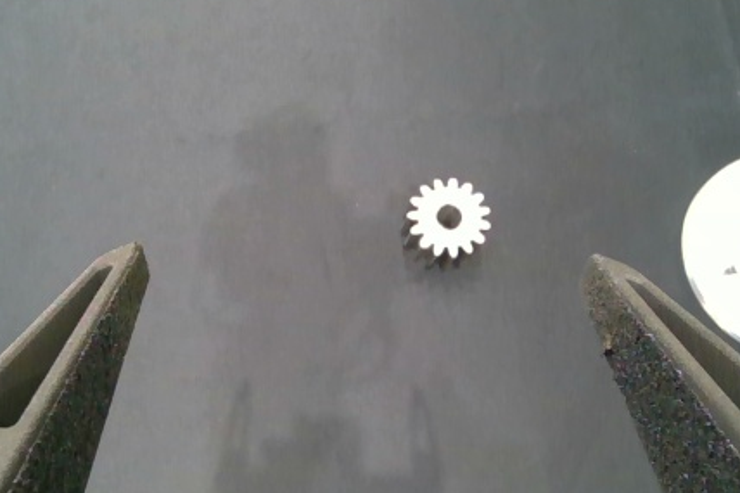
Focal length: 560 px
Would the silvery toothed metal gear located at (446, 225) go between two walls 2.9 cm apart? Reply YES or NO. NO
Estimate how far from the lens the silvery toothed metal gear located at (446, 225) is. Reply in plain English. The estimated depth of the silvery toothed metal gear located at (446, 225) from the camera is 35.6 cm.
